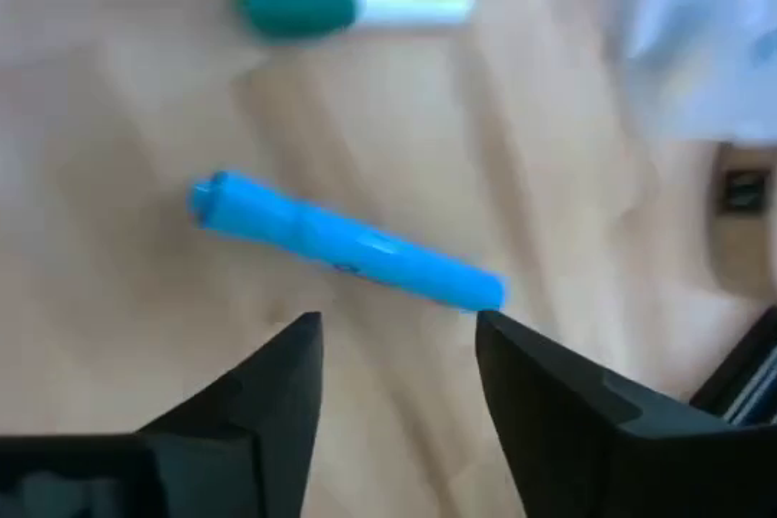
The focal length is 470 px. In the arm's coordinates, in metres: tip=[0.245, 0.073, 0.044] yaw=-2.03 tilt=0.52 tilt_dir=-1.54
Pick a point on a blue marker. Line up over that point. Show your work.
Blue marker: at (344, 259)
Going straight down, the gripper lands at: (321, 293)
Gap right in the picture: about 0.003 m
Gap up in the picture: about 0.013 m
Picture right, in the arm's axes = (cos(yaw), sin(yaw)) = (cos(-2.03), sin(-2.03)) = (-0.443, -0.896)
Picture up, in the arm's axes = (-sin(yaw), cos(yaw)) = (0.896, -0.443)
Move = gap right * picture right + gap up * picture up = 0.003 * (-0.443, -0.896) + 0.013 * (0.896, -0.443) = (0.010, -0.008) m
New position = tip + move = (0.245, 0.073) + (0.010, -0.008) = (0.255, 0.065) m
Distance to move = sqrt(0.010^2 + (-0.008)^2) = 0.013 m
Lined up before moving (within 0.02 m)? 0.013 < 0.02, so yes
